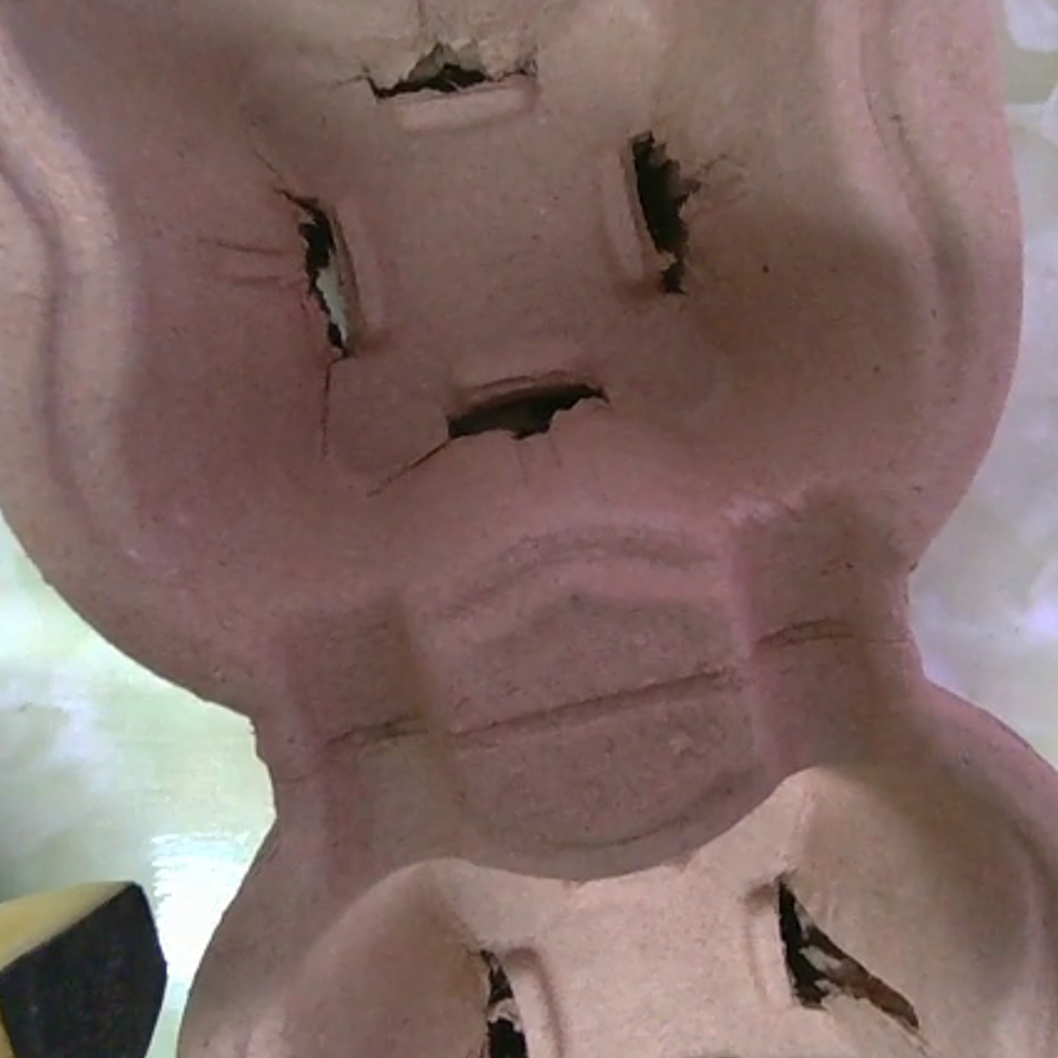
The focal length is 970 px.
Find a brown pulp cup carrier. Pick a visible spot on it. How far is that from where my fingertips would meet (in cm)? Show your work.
Where the fingertips would meet: pixel (635, 919), depth ≈ 9.3 cm
Brown pulp cup carrier: pixel (561, 489), depth ≈ 9.9 cm
Ahead = object depth - fingertip depth = 9.9 - 9.3 = 0.6 cm
Right of the fingertips ≈ -0.7 cm
Down from the fingertips ≈ -4.2 cm
Total distance = √(ahead² + right² + down²) = √(0.6² + (-0.7)² + (-4.2)²) = 4.3 cm
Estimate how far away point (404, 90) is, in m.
0.117
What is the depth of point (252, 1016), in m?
0.091
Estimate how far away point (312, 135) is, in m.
0.113
